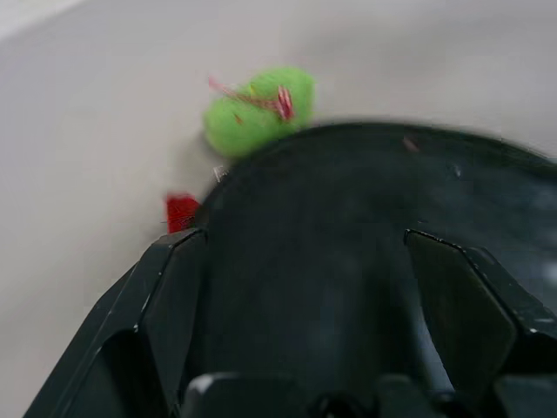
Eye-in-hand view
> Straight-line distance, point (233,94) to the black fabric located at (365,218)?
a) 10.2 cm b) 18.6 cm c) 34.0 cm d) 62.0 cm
a
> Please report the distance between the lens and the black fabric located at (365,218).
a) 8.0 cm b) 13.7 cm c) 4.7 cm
b
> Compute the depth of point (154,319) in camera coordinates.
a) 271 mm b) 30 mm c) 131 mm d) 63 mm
d
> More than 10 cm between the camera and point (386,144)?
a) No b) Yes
b
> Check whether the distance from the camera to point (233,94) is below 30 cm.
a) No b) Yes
b
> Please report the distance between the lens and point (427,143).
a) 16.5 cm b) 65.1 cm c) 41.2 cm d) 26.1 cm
a
